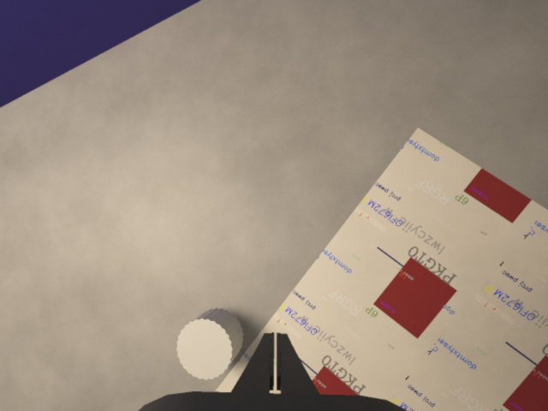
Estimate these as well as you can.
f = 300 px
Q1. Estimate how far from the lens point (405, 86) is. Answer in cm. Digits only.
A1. 22.4

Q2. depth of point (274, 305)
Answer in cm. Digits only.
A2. 23.4

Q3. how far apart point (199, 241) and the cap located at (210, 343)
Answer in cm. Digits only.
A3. 7.9

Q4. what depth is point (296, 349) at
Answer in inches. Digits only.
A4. 9.0

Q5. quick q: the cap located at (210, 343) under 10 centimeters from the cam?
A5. No

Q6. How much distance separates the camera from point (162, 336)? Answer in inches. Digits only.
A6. 9.9

